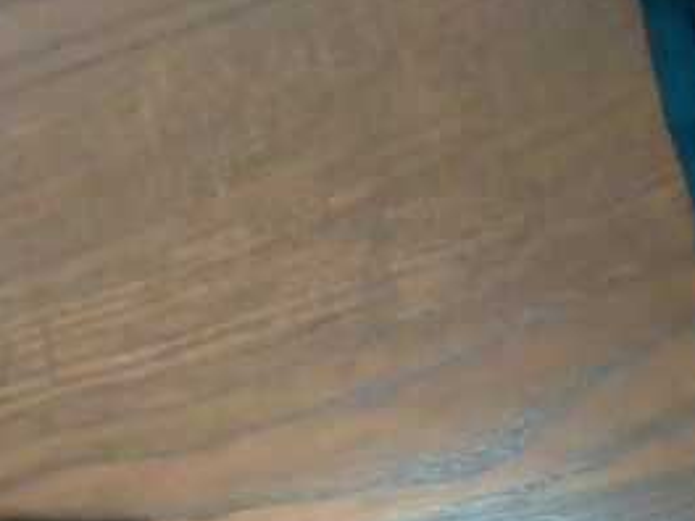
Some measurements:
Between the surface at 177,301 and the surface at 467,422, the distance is 11.7 centimeters.
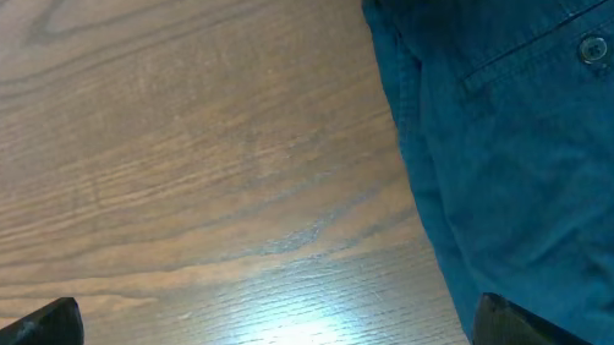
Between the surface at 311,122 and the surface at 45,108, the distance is 23.1 centimeters.
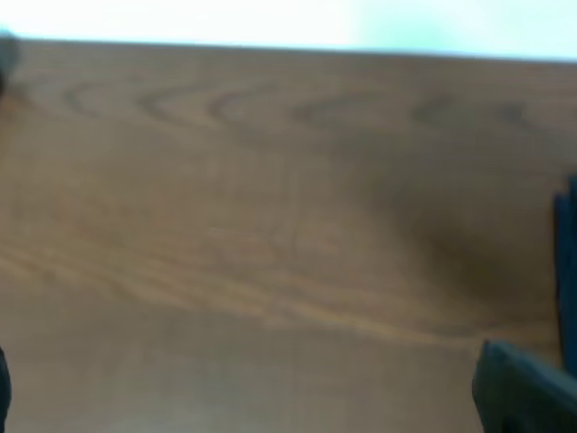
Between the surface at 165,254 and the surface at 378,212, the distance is 22.7 centimeters.
